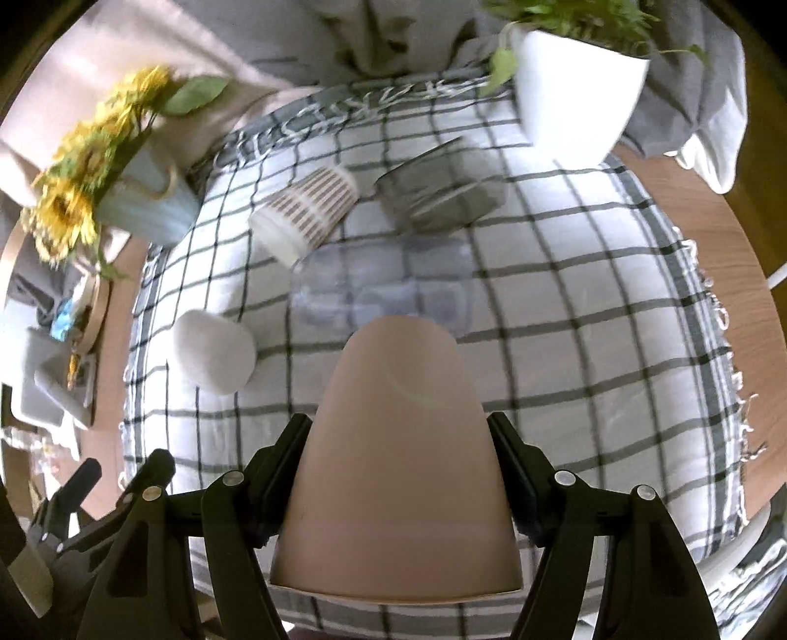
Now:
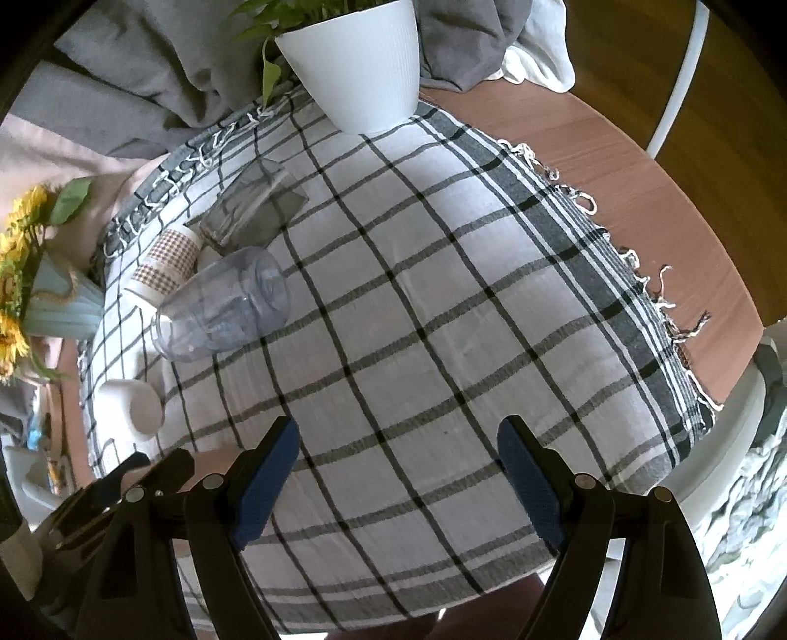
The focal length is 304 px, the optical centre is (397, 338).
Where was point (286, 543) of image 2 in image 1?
hidden
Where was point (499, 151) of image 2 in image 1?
[675, 241]
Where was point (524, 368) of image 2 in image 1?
[649, 448]
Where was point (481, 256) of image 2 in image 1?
[646, 337]
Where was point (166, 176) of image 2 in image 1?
[316, 109]
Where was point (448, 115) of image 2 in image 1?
[635, 180]
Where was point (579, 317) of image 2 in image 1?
[695, 418]
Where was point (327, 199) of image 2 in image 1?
[519, 215]
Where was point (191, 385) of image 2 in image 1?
[308, 352]
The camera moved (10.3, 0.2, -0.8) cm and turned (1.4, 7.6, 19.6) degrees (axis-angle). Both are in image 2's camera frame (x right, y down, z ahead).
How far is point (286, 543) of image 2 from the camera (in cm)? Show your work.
In image 1: hidden, so can't triangulate
Estimated depth ≈ 18.9 cm
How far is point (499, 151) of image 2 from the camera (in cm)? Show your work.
In image 1: (675, 241)
Lens distortion: too large to triangulate
Estimated depth ≈ 23.4 cm
